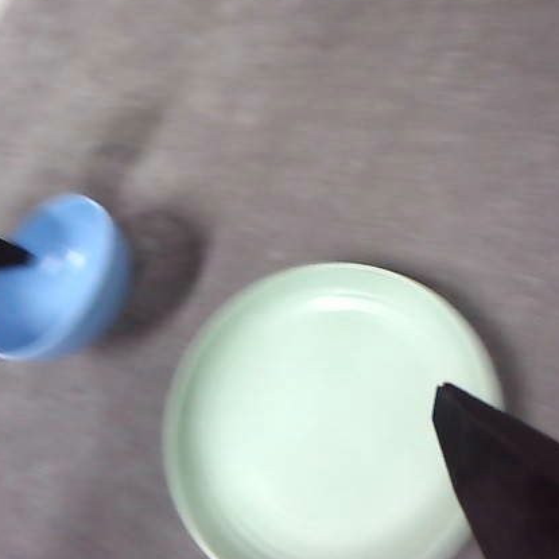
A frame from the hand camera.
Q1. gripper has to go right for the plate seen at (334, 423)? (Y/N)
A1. Y

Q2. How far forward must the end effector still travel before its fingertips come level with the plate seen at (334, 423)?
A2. Still 205 mm.

